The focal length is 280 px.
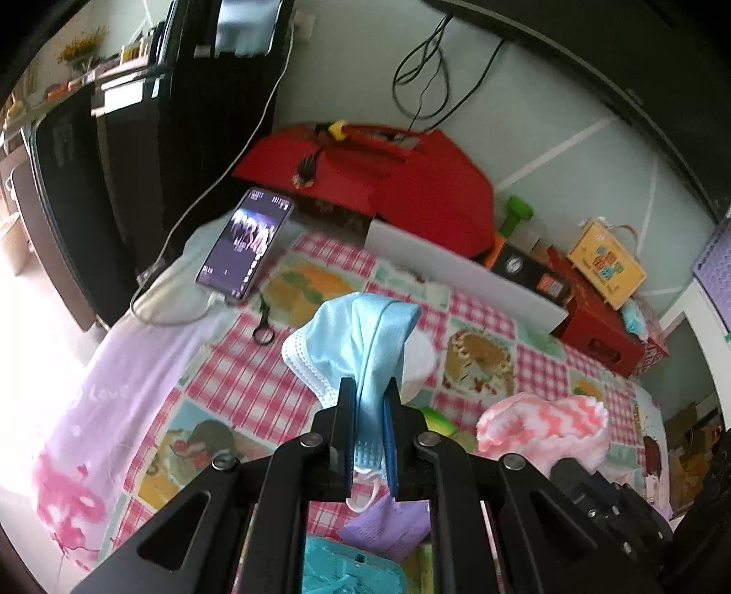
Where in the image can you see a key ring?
(262, 329)

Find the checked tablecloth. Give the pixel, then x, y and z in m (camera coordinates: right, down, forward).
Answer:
(256, 388), at (-0.108, 0.074, 0.258)

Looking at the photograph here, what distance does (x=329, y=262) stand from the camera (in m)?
0.394

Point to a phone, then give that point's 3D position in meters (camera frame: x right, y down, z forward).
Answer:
[244, 251], at (-0.153, -0.080, 0.329)

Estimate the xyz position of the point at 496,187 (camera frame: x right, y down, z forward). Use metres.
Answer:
(0.335, -0.321, 0.600)

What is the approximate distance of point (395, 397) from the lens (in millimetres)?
103

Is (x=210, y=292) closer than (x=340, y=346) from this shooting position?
No

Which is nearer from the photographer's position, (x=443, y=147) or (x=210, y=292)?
(x=210, y=292)

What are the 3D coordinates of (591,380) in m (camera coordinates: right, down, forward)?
(0.420, 0.123, 0.382)

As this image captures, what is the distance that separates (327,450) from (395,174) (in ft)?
1.359

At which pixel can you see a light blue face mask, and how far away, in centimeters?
(365, 334), 11.4 centimeters

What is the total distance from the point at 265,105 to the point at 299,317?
0.489 m

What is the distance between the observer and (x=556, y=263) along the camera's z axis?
1.896 ft

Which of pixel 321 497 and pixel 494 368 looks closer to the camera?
pixel 321 497

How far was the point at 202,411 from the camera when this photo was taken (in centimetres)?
22.3

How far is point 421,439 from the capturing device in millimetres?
77

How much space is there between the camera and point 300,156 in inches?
18.62

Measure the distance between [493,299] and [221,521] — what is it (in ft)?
1.623

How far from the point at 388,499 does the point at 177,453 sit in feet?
0.642

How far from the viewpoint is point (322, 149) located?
0.485 m

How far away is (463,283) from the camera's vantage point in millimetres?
461
